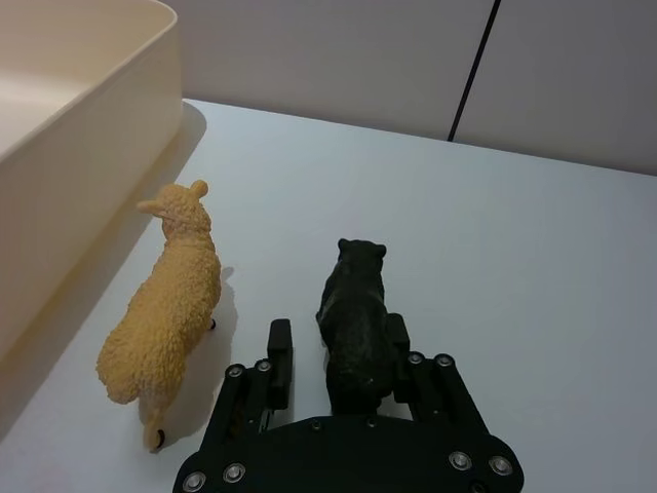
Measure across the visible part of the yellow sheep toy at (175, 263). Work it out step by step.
True size ~ 8.9 cm
Opposite edges: (139, 398), (198, 180)
Size in the image = sqrt((198 - 139)**2 + (398 - 180)**2) = 226 px
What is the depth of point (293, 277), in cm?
22.9
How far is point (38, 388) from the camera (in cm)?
16.8
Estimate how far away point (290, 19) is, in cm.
31.4
